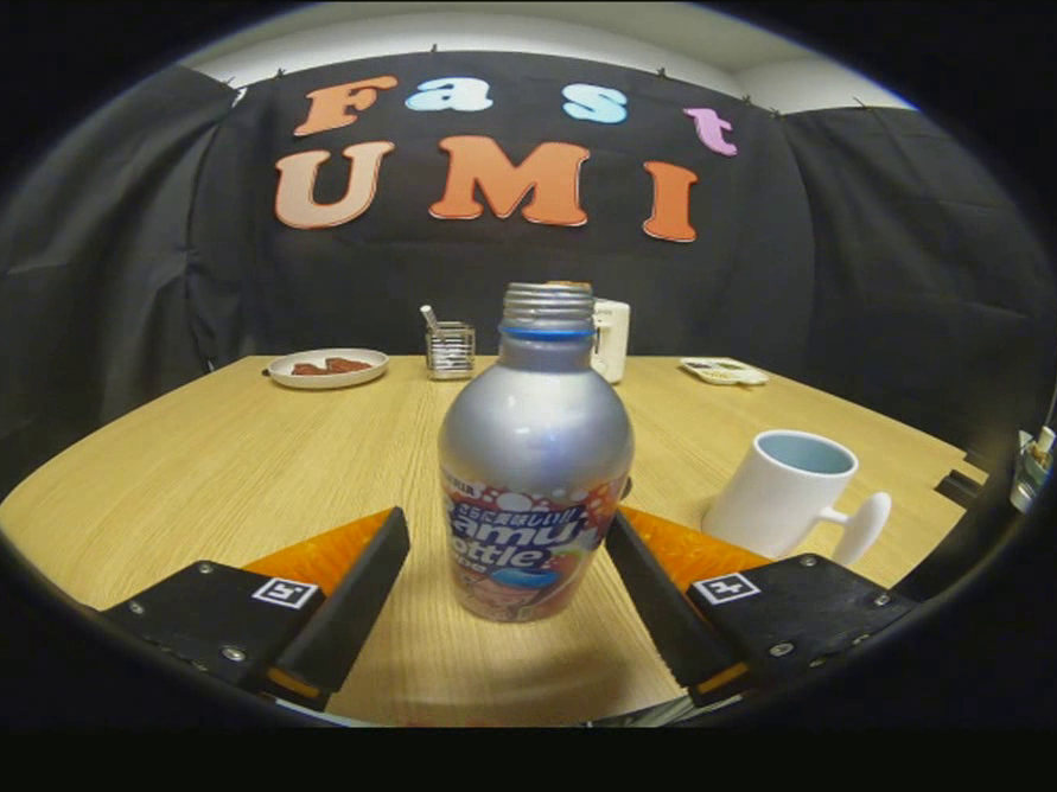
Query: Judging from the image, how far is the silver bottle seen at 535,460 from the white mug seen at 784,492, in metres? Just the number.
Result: 0.134
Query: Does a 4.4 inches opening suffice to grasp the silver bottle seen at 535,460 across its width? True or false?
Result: true
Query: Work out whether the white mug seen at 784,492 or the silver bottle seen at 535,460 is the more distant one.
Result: white mug
